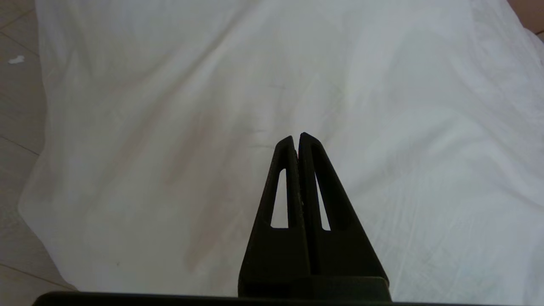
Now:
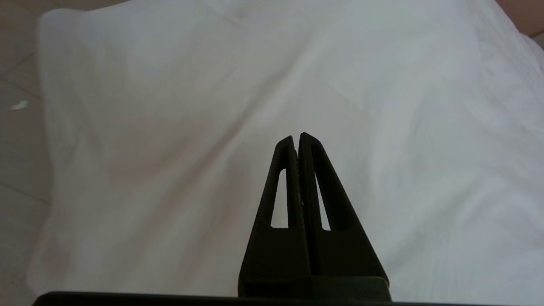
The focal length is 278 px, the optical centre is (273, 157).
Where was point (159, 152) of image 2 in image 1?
[141, 66]
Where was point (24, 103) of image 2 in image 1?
[21, 57]
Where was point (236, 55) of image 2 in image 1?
out of view
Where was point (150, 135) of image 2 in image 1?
[134, 48]
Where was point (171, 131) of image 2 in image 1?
[154, 44]
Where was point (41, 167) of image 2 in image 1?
[35, 122]
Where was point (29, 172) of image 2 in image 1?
[23, 126]
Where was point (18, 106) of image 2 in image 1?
[15, 60]
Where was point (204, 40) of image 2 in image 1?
out of view
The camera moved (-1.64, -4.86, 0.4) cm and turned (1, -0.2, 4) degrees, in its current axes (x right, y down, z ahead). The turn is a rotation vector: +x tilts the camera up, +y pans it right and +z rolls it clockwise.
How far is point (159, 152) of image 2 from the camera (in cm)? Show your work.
Same point in image 1: (141, 66)
Lens distortion: small
Without the rotation = (141, 66) rotated by (-1, 0.2, -4) degrees = (137, 81)
Parallax in y = 81 - 152 = -71 px
Pixels from centre = 81 - 157 = -76 px
Depth = (focal length × move down - pixels from centre × move ahead) / parallax = (278 × (-4.86) - (-76) × 0.4) / (-71) = (-1351.08 - (-30.4)) / (-71) = -1320.68 / (-71) = 18.6 cm
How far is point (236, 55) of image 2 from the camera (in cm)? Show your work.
Same point in image 1: out of view, so can't triangulate
Depth by eye ≈ 17.0 cm
